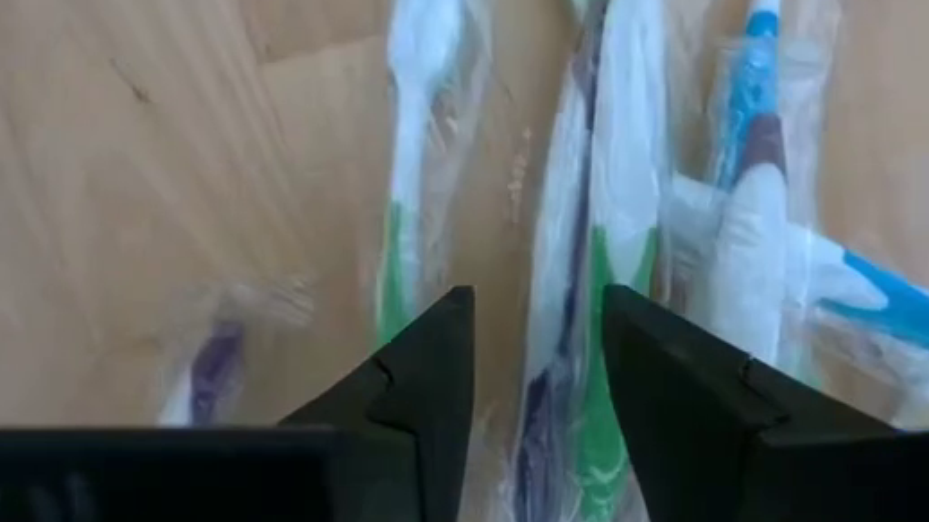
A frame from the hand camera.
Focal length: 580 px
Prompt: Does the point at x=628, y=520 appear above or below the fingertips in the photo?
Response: Below.

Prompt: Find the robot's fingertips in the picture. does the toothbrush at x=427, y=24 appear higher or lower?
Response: Higher.

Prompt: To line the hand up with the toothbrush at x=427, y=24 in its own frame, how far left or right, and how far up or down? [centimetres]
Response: Left by 2.1 centimetres / up by 4.9 centimetres.

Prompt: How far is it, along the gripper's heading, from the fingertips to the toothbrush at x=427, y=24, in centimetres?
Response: Approx. 3.0 centimetres.

